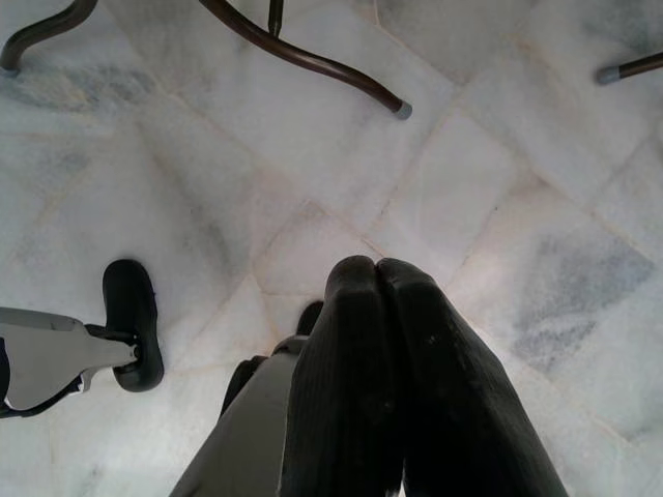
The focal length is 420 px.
How far do you reckon point (335, 29) is from point (293, 329) (cm)? Answer: about 47.7 cm
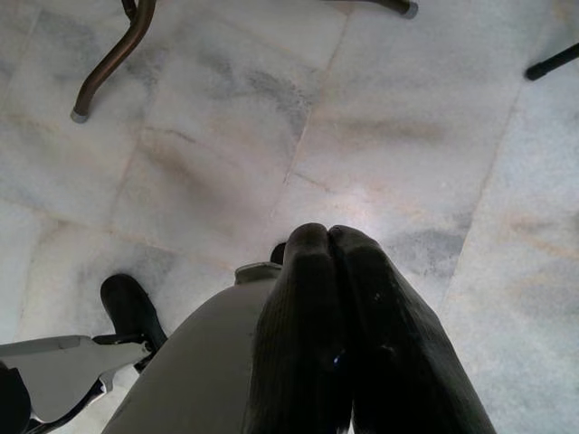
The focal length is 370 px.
How far do you reckon point (230, 190) is from point (53, 262) (cm)? Answer: about 34.4 cm
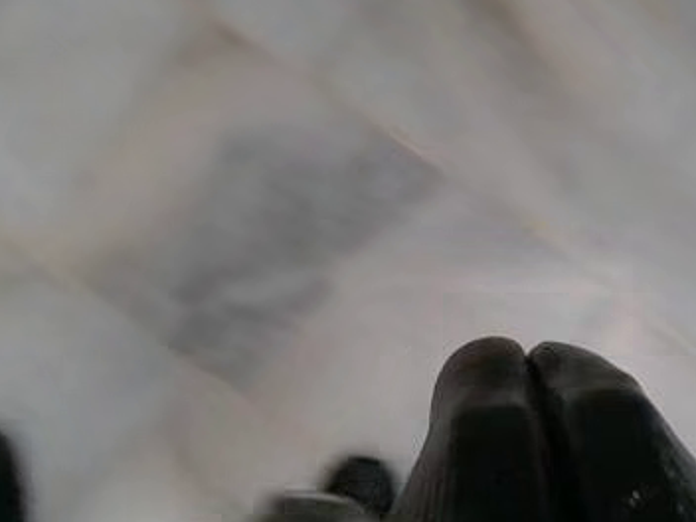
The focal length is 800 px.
How far do you reckon point (370, 159) is from point (277, 182) (cm)? Answer: about 8.0 cm
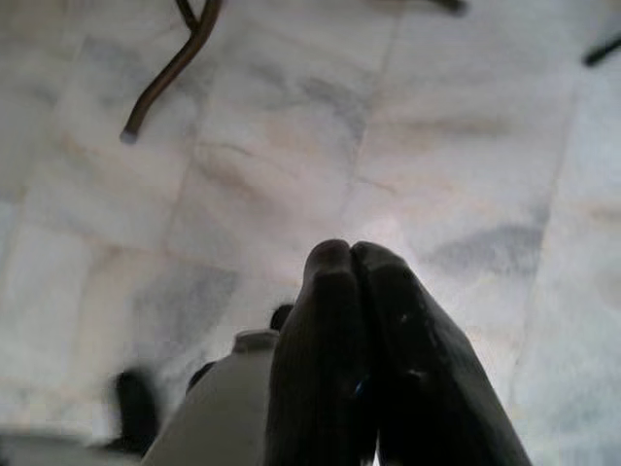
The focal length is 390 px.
How far do you reckon point (19, 89) is from point (495, 328) (cm)? Answer: about 104.1 cm
